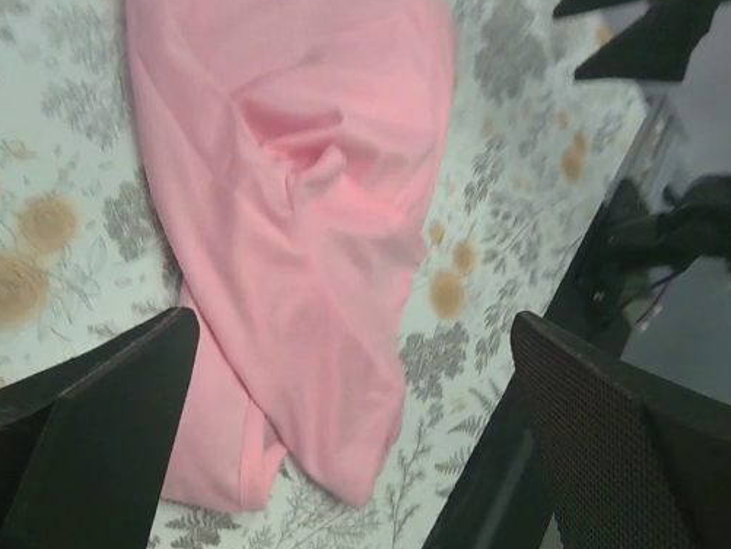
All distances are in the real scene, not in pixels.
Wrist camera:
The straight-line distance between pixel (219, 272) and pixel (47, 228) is 9.6 cm.
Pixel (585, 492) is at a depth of 10.3 cm.
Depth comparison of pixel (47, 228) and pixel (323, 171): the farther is pixel (323, 171).
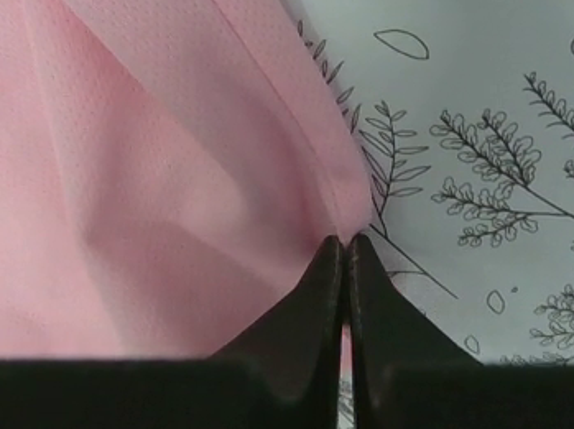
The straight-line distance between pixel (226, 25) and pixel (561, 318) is 10.5 cm.
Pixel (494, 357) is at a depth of 16.6 cm.
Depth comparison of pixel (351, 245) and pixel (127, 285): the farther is pixel (127, 285).
